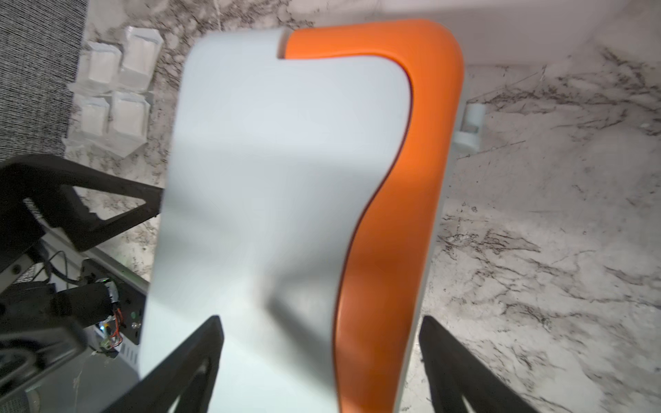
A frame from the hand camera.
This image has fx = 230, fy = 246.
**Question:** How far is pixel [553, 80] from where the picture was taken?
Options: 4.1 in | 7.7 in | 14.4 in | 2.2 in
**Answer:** 7.7 in

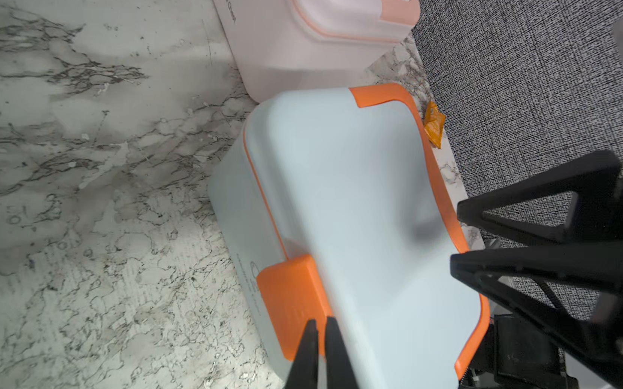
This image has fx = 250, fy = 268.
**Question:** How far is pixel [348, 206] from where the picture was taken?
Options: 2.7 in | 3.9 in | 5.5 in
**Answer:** 5.5 in

